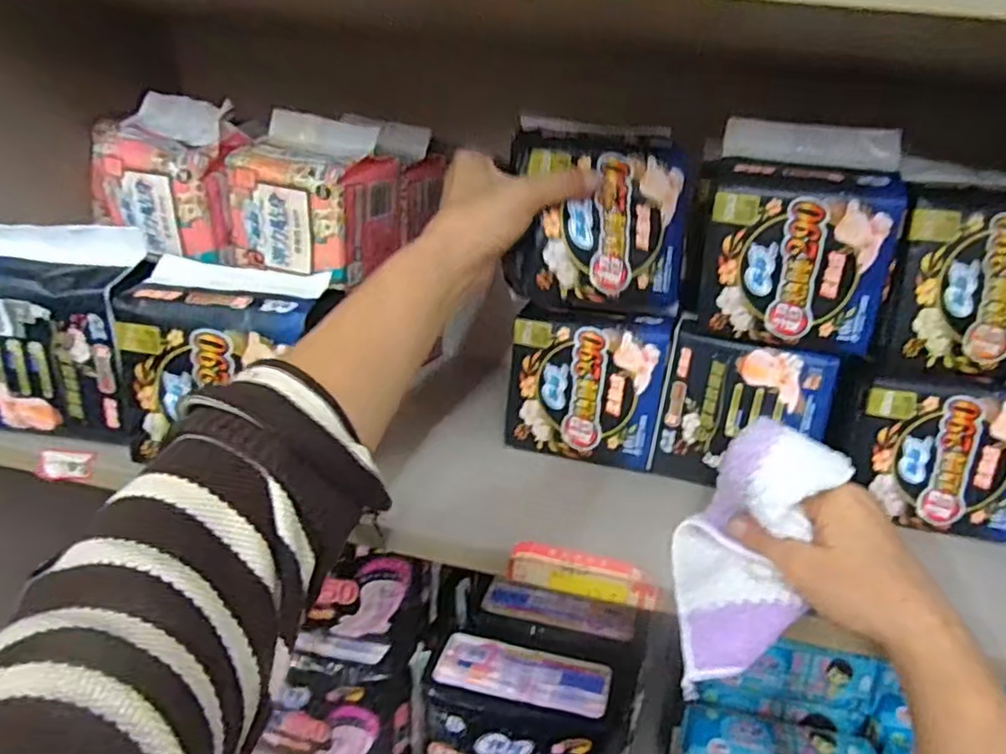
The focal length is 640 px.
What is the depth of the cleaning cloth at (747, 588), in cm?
34.0
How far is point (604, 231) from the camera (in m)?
0.412
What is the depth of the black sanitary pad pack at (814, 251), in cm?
41.9
